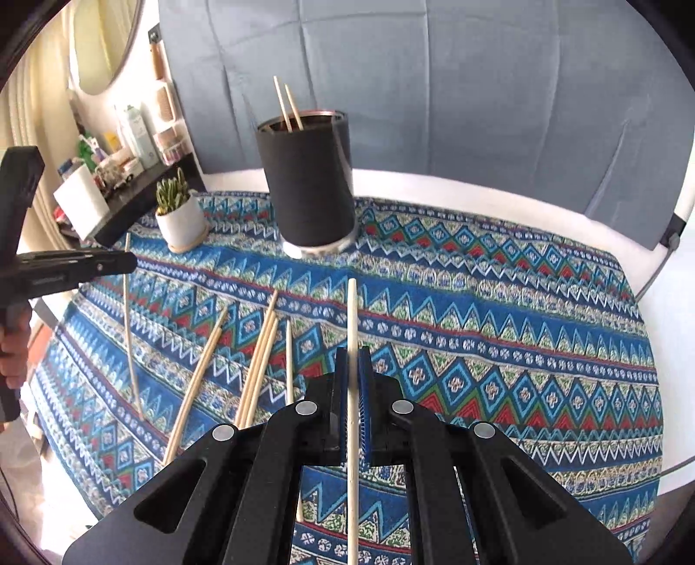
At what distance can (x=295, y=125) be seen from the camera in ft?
0.950

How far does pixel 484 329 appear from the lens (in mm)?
249

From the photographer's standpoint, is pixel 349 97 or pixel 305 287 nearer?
pixel 305 287

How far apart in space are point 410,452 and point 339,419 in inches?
0.97

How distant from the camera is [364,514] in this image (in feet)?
0.495

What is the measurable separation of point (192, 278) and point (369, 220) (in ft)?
0.876

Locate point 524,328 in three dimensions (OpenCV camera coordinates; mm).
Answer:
(194, 43, 244)

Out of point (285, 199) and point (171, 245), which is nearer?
point (285, 199)

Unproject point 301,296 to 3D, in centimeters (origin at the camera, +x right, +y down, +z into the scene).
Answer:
(-5.2, 0.8, 29.8)

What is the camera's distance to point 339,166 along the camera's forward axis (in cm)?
26.9

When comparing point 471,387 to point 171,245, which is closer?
point 471,387

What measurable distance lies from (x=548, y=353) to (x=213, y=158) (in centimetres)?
77.1

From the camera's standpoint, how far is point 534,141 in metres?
0.310

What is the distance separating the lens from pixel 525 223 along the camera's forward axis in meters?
0.408

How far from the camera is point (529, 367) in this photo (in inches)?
8.47

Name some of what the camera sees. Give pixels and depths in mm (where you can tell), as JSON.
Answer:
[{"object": "black cylindrical holder", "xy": [309, 183], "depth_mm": 267}, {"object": "pale chopstick", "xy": [352, 391]}, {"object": "white pot", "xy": [178, 217], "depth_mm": 334}]

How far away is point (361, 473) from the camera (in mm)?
174

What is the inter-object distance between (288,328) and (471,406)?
192 millimetres
